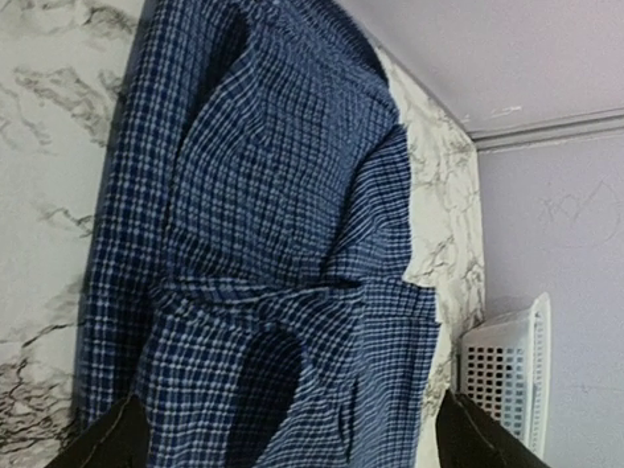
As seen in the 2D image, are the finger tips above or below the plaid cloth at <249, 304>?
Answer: Below.
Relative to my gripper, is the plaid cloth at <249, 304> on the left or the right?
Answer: Left.
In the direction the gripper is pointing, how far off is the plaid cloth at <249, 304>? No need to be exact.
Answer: ~3 inches.
